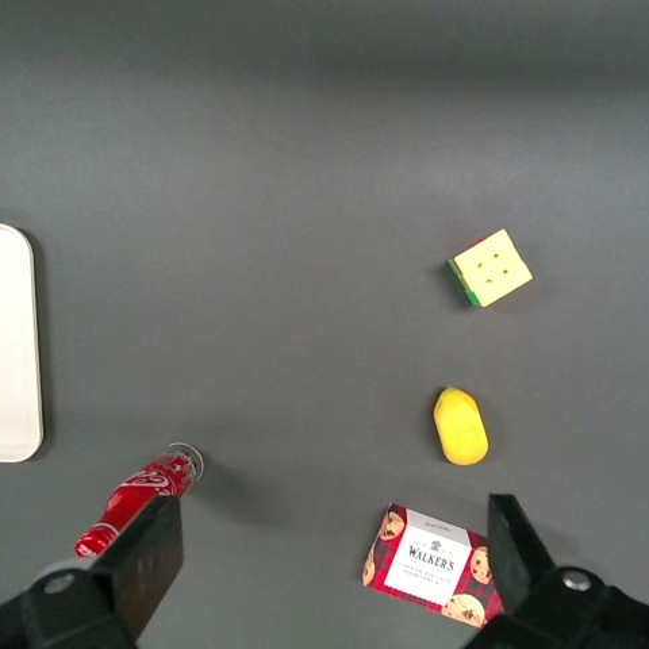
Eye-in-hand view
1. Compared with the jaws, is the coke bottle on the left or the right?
left
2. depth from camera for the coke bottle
0.521 m
